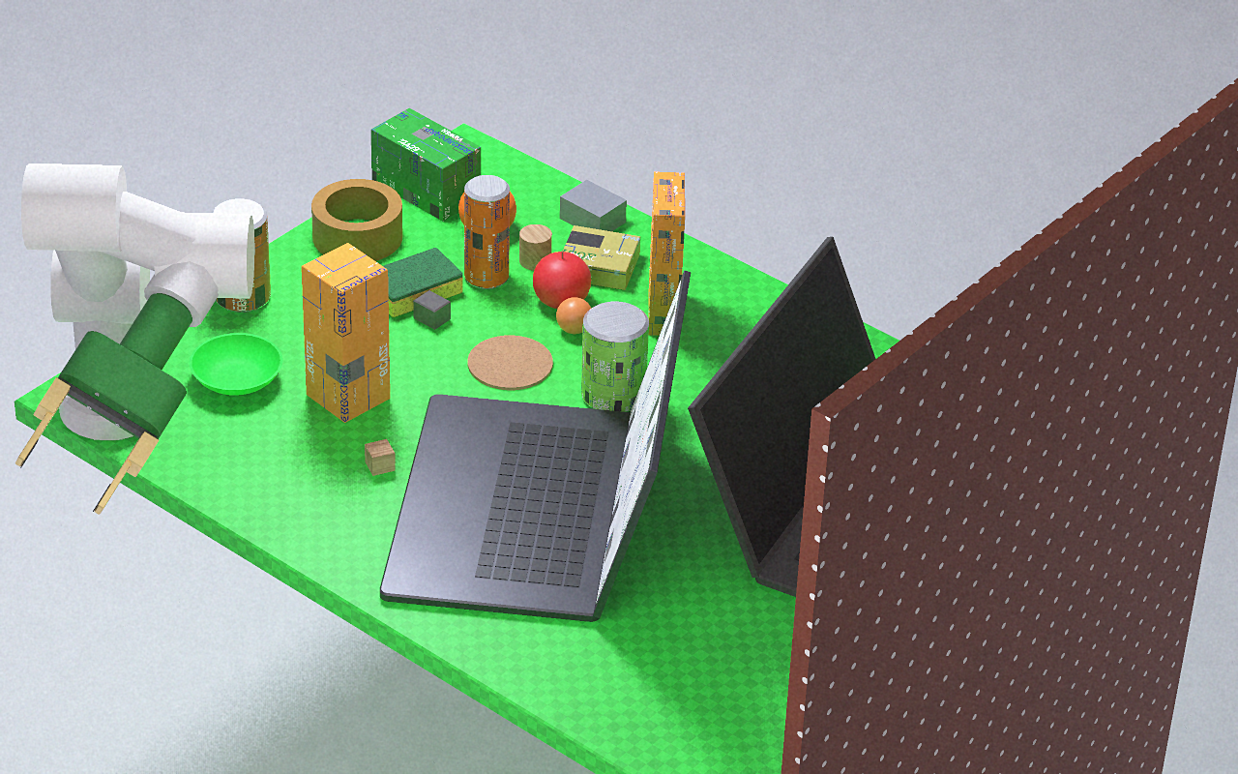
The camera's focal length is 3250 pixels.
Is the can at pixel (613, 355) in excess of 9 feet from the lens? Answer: Yep
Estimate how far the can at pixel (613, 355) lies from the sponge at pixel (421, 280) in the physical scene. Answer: 1.0 feet
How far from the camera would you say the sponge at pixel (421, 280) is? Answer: 12.5 feet
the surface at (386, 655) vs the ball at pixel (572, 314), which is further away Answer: The surface at (386, 655)
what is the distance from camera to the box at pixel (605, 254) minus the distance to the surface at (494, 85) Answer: -5.3 feet
